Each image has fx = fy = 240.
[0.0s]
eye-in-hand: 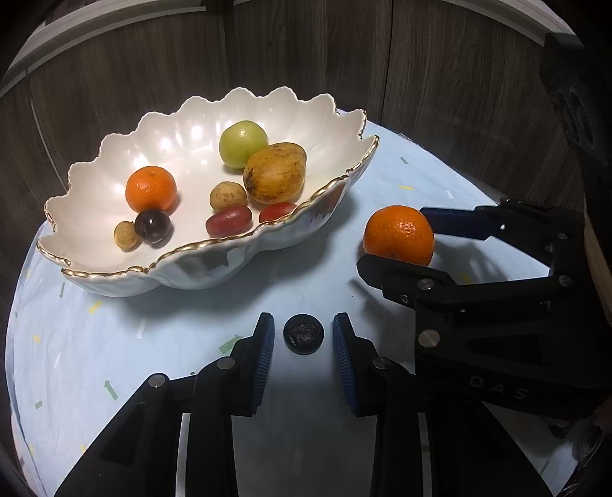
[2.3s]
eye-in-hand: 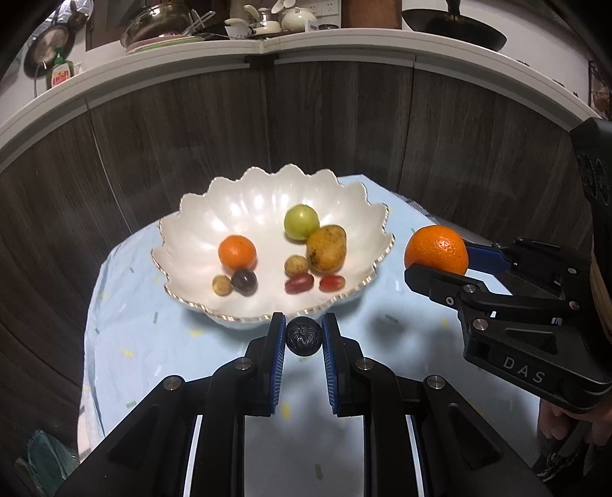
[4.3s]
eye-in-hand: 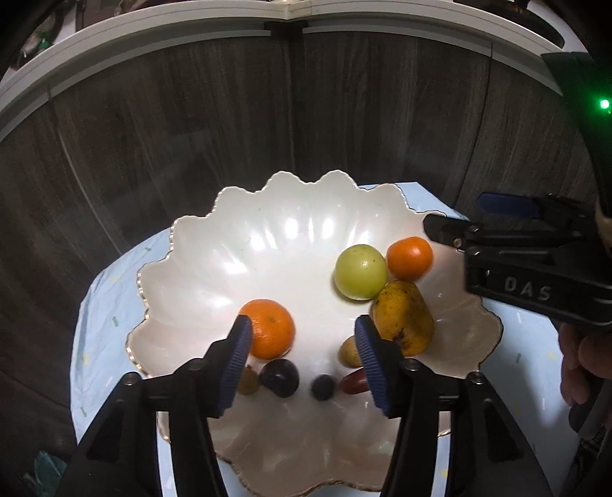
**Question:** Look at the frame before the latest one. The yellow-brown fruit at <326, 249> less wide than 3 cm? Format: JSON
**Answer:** {"estimate": false}

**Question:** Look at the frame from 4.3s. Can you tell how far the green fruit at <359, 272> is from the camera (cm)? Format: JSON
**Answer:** {"estimate_cm": 18.6}

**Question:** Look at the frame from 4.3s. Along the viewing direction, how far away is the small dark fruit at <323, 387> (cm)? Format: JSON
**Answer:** {"estimate_cm": 15.4}

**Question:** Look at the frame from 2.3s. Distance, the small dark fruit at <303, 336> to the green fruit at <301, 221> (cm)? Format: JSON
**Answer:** {"estimate_cm": 20.3}

